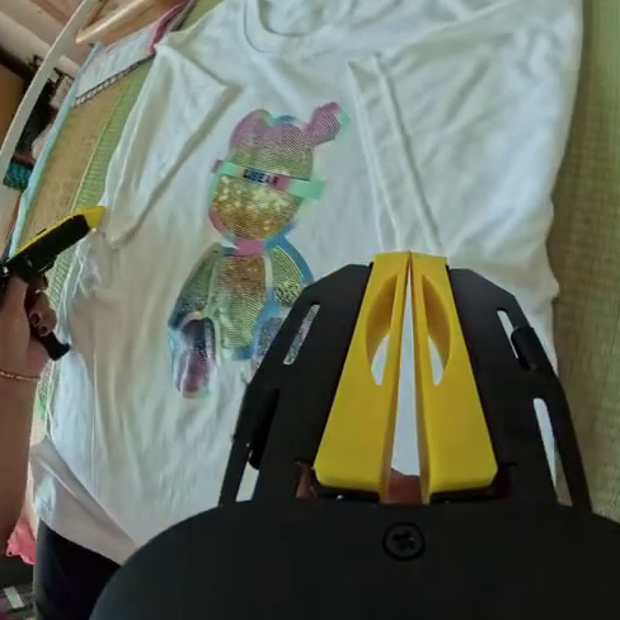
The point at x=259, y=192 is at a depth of 276mm.
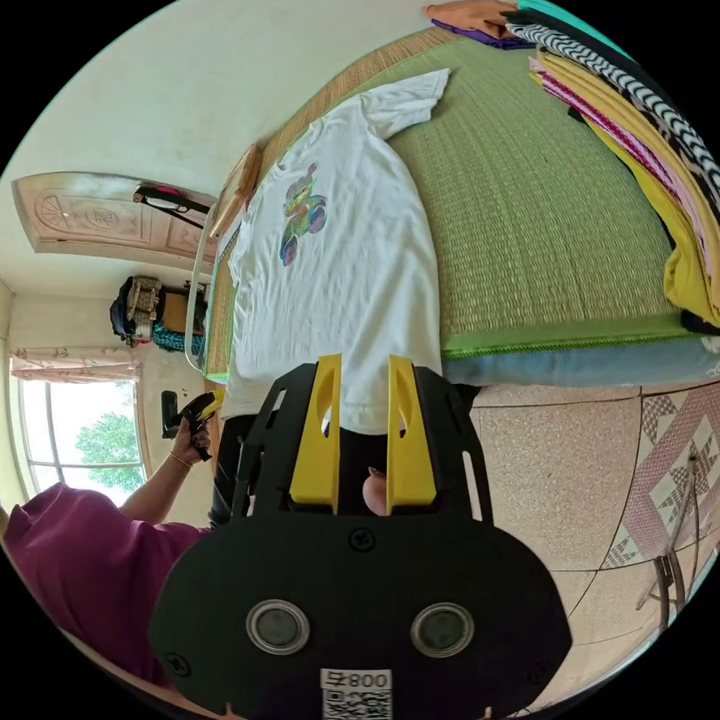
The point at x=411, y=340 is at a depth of 206mm.
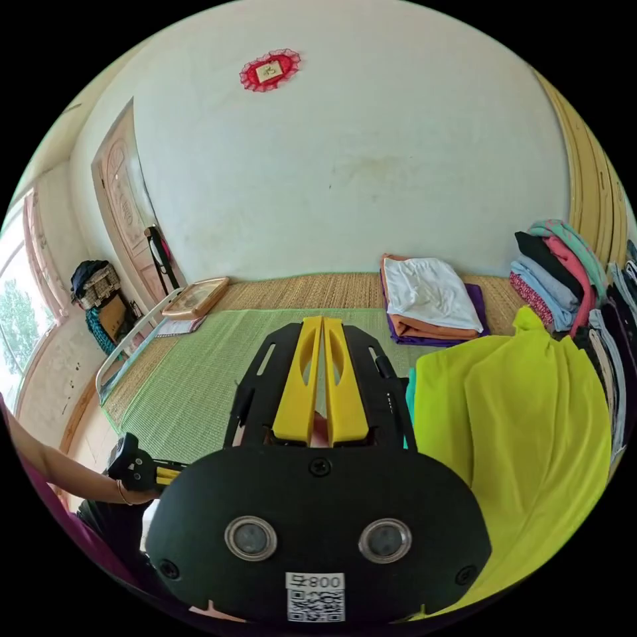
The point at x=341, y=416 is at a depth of 65mm.
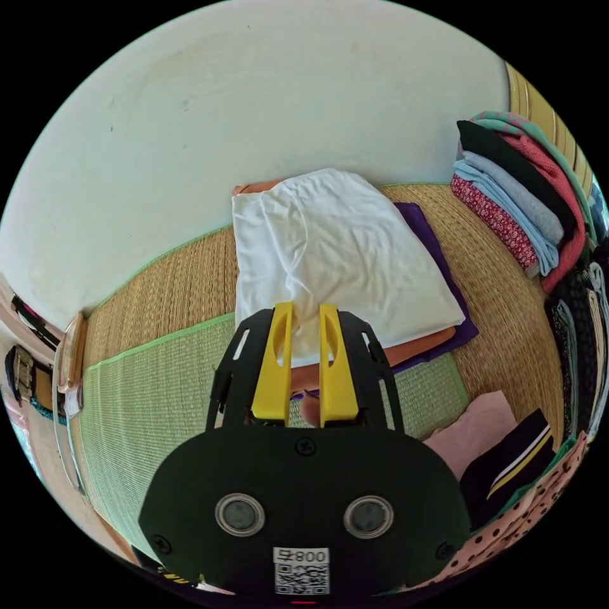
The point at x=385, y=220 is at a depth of 237mm.
